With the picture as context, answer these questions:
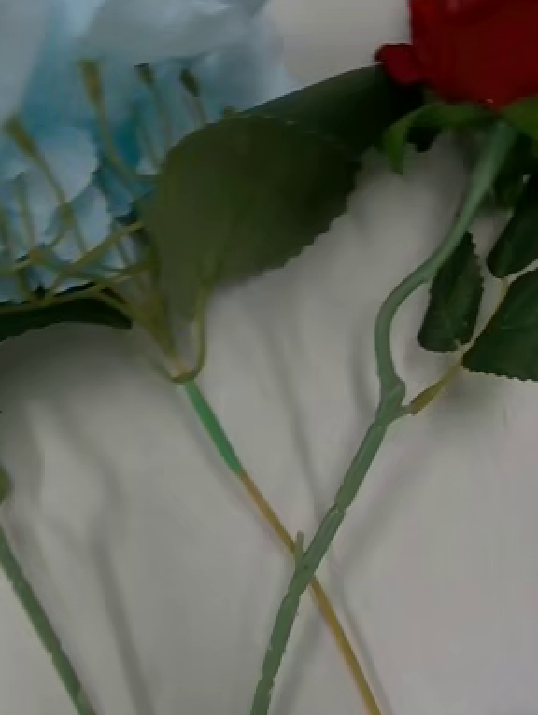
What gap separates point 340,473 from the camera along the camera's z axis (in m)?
0.247

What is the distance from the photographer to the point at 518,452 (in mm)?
237

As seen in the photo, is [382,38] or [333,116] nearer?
[333,116]

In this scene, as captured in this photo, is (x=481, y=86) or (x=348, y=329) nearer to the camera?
(x=481, y=86)

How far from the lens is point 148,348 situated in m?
0.261

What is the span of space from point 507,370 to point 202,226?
90 mm

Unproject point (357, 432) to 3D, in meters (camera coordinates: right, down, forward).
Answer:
(0.030, 0.025, 0.247)

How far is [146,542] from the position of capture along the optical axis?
10.21 inches

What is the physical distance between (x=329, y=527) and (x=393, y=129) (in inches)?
4.77

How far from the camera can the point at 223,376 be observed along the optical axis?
0.838ft

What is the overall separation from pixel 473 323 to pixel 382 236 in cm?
4.6

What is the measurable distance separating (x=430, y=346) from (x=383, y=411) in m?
0.025

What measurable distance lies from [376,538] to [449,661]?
0.158ft

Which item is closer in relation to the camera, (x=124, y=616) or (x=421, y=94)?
(x=421, y=94)

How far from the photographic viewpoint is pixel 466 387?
0.241 metres

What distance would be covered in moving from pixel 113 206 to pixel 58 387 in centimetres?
8.0

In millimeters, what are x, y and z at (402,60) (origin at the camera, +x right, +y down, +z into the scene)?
(37, -81, 212)

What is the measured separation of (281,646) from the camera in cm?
24.1

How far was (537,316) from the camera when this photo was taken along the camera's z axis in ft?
0.640

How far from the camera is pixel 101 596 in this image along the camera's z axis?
0.262 metres

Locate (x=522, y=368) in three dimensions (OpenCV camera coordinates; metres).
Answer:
(0.065, 0.003, 0.192)
